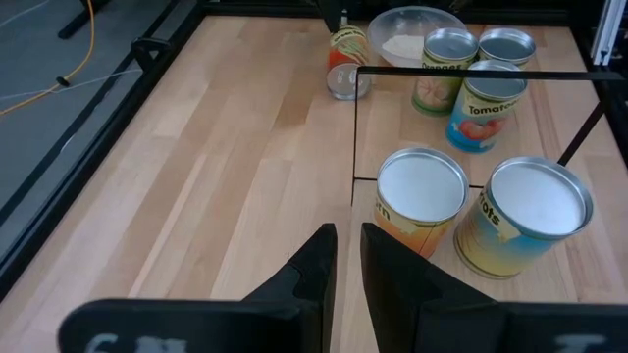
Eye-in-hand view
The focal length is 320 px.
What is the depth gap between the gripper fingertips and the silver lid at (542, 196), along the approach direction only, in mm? Still 119 mm.
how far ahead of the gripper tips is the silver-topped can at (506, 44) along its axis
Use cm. Looks like 34.2 cm.
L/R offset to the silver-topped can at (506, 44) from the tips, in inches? About 9.1 in right.
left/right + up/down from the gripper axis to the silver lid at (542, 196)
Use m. Shift 0.156 m right and 0.036 m down.
